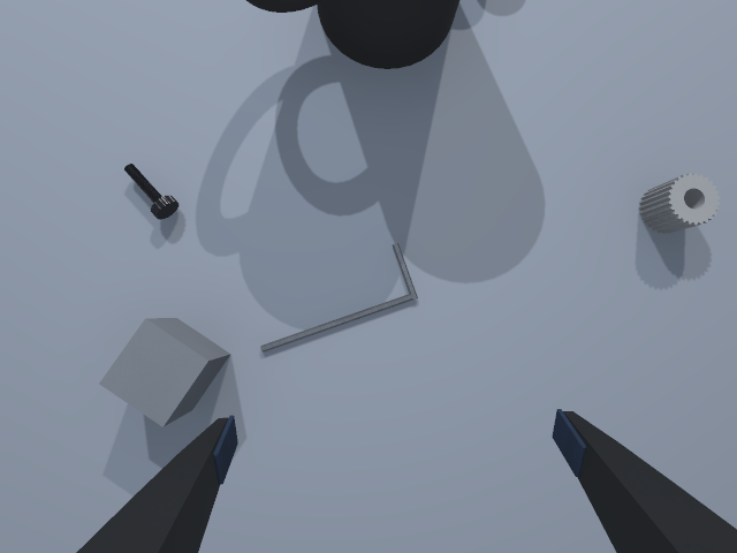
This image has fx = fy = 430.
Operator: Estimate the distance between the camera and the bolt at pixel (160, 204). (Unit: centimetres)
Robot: about 19.3 centimetres
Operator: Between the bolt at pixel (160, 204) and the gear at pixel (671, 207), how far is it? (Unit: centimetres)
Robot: about 22.9 centimetres
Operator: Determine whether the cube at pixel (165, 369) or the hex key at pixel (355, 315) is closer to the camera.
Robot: the cube
